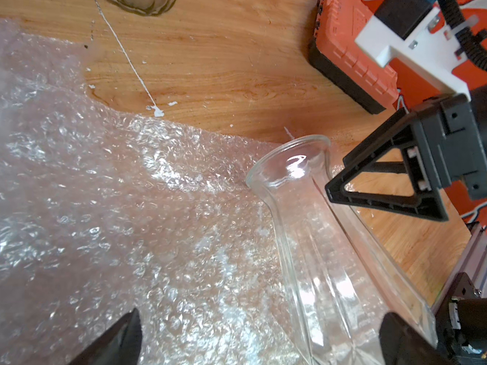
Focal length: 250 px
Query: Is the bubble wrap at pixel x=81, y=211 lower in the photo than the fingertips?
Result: No.
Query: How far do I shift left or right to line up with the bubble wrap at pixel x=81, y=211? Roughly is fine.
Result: Should be 132 mm to the left.
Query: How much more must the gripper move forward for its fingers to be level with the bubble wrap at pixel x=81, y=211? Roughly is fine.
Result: I'd say 90 mm.
